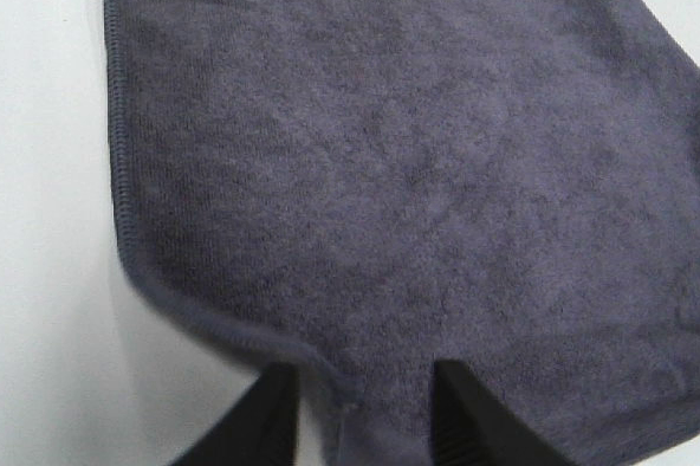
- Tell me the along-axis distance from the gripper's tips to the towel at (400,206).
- 13 centimeters
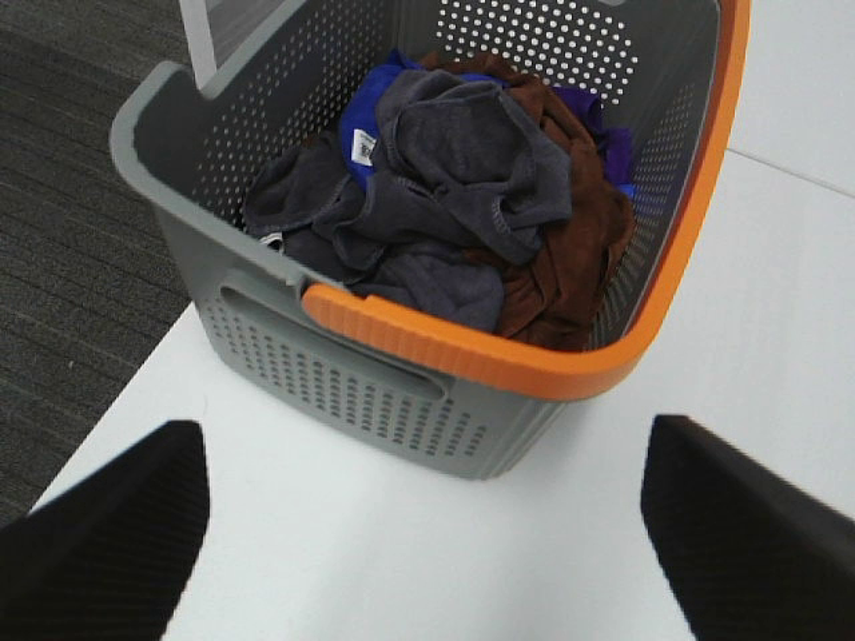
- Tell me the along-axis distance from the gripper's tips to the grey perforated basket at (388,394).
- 20 centimeters
